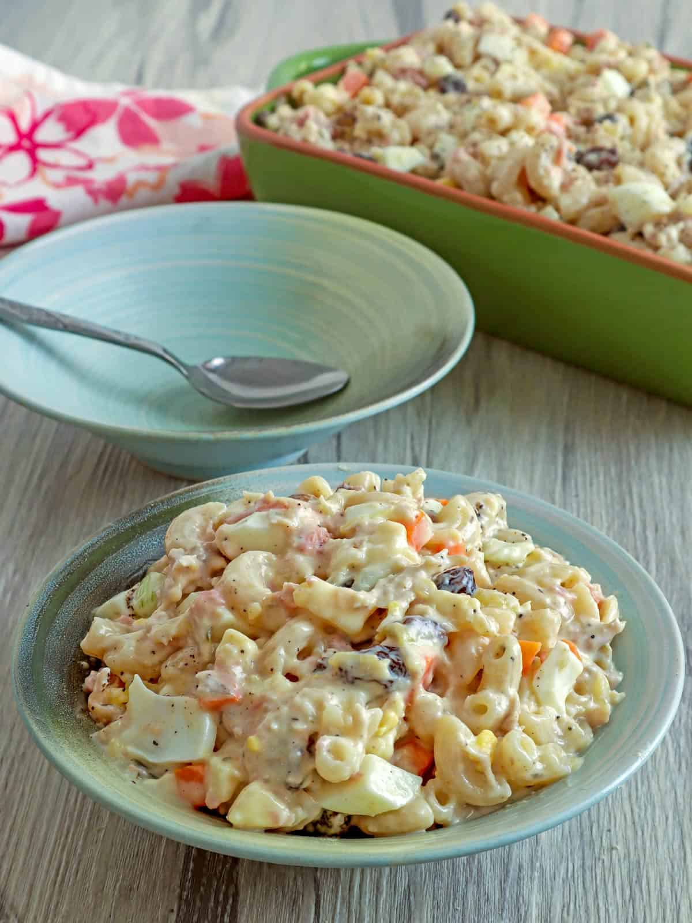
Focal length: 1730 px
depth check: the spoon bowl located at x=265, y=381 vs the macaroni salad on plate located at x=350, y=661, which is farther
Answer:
the spoon bowl
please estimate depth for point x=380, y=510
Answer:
51.9 centimeters
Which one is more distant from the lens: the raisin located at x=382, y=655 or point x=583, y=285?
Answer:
point x=583, y=285
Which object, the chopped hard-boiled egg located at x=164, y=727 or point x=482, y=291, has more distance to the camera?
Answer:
point x=482, y=291
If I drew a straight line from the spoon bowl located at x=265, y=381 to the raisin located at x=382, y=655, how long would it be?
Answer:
24.0 centimeters
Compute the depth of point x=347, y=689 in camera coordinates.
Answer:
47.3 centimeters
